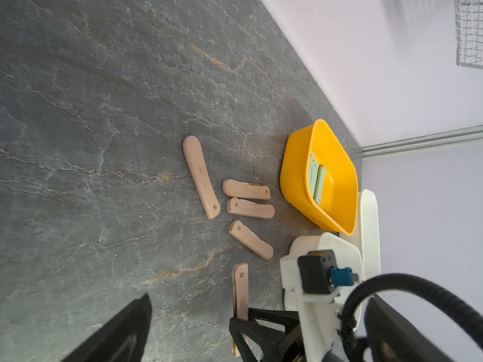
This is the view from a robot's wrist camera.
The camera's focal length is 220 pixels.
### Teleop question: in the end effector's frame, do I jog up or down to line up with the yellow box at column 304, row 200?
down

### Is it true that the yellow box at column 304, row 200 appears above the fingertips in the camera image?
yes

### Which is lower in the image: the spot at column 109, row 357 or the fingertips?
the spot at column 109, row 357

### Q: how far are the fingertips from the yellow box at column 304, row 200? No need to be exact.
30 cm

